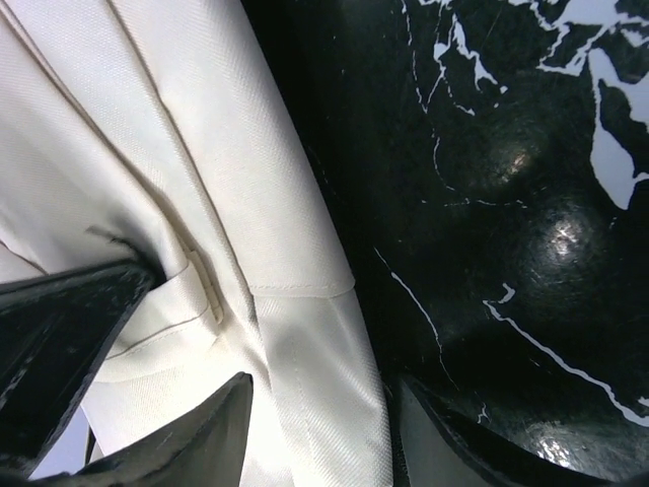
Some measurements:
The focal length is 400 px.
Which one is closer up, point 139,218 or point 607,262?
Point 607,262
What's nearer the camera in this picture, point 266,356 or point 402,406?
Point 402,406
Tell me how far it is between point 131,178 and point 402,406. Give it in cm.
13cm
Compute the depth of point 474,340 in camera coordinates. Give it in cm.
12cm
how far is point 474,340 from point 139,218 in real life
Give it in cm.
13cm
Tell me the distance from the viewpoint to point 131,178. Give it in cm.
15cm
